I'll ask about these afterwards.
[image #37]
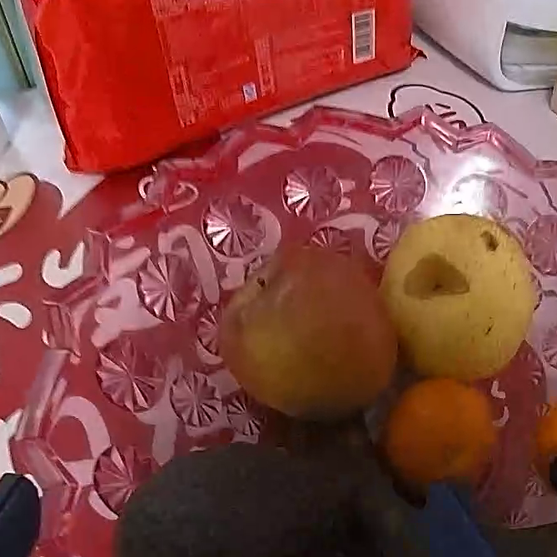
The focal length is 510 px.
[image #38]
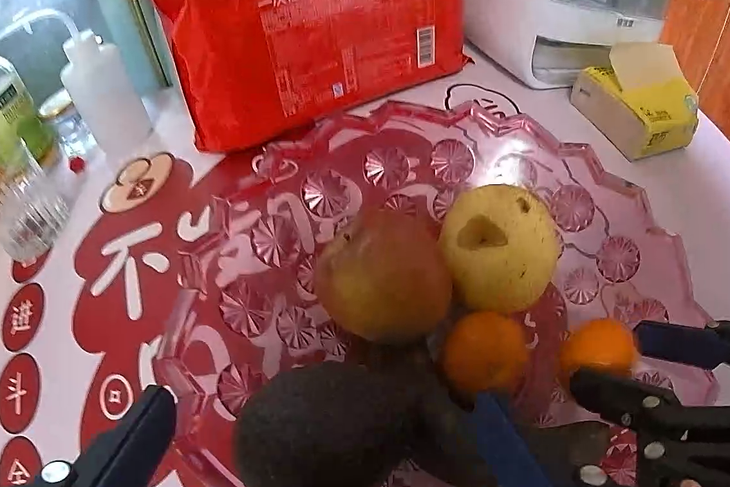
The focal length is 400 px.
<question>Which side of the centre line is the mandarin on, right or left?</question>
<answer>right</answer>
